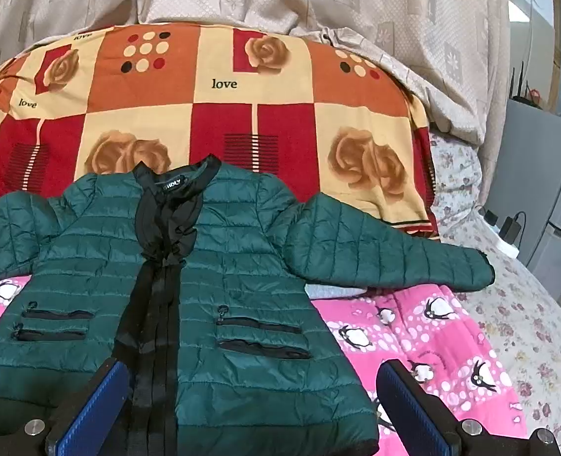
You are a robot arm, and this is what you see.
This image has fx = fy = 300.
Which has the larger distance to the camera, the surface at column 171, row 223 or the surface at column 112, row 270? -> surface at column 171, row 223
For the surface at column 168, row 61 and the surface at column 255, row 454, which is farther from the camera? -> surface at column 168, row 61
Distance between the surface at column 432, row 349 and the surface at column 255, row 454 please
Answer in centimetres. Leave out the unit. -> 32
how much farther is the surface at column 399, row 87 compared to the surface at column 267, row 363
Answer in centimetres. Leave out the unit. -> 39
